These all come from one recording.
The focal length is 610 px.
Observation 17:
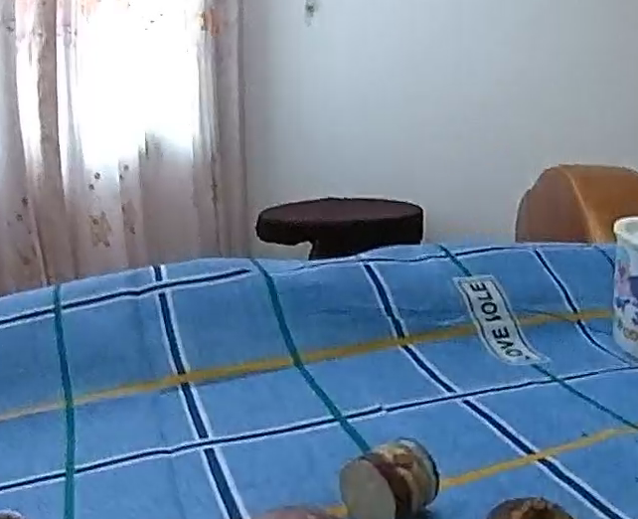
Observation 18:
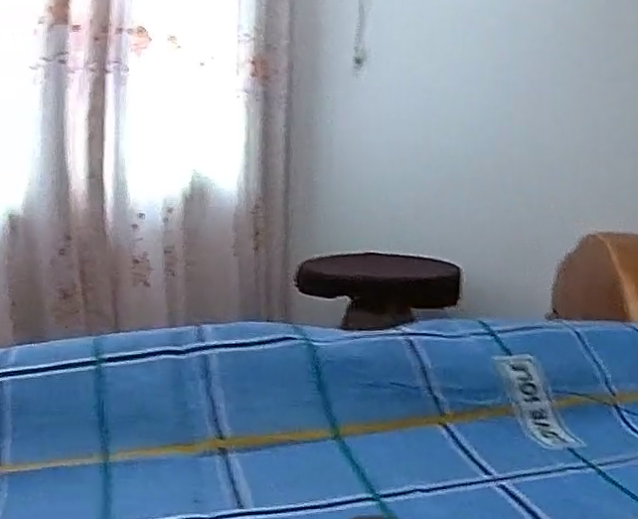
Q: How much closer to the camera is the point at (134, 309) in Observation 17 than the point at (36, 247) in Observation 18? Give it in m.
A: 0.94
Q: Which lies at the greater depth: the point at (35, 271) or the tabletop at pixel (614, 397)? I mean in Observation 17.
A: point at (35, 271)
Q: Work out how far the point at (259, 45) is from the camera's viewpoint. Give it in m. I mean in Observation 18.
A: 2.36
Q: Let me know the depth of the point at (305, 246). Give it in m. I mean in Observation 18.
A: 2.72
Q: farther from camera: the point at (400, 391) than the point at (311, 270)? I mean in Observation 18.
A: No.
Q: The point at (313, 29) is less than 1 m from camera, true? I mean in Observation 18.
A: No.
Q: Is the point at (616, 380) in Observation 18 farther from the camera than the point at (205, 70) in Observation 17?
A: No.
